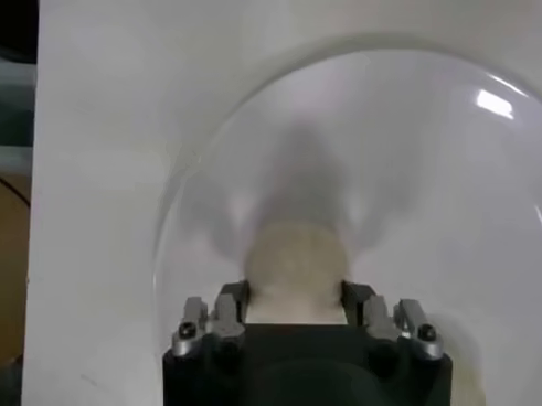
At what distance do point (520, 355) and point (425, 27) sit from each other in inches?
9.71

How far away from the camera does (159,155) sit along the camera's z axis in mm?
253

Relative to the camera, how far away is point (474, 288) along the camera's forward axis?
0.838 ft

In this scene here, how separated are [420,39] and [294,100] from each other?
0.109m

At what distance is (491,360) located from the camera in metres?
0.257

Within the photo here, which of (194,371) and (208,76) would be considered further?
(208,76)

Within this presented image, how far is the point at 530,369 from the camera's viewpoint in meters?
0.257

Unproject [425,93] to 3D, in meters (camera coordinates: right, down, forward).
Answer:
(0.103, -0.073, 0.242)

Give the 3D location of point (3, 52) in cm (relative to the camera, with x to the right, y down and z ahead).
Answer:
(-51.3, -28.9, 71.1)

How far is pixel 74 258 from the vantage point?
0.818ft

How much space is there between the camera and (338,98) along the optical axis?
0.788ft

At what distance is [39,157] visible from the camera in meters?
0.250

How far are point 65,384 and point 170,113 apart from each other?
0.650 feet

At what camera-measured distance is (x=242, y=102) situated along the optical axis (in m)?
0.255

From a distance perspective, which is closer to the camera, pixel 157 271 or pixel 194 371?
pixel 194 371

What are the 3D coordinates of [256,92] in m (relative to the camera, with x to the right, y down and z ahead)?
(-0.010, -0.077, 0.256)

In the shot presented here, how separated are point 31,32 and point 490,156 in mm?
839

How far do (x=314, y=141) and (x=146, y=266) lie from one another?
14.2 centimetres

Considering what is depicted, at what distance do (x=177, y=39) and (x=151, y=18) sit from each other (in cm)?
2.2

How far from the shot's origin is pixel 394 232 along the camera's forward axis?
25.4 centimetres
